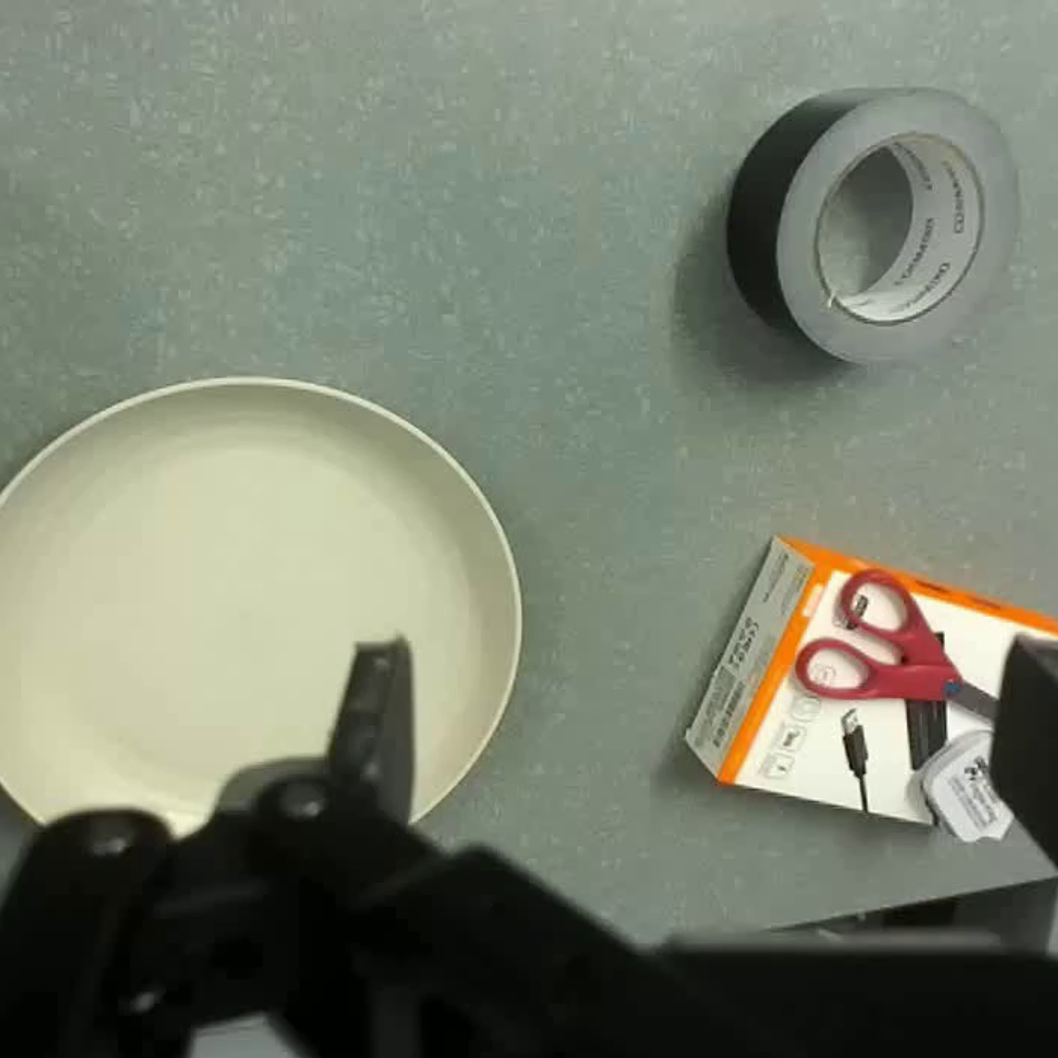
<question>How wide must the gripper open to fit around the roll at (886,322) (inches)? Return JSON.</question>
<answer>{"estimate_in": 4.9}</answer>
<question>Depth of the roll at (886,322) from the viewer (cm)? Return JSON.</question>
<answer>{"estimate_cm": 49.8}</answer>
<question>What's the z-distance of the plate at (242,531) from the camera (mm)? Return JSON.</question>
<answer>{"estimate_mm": 512}</answer>
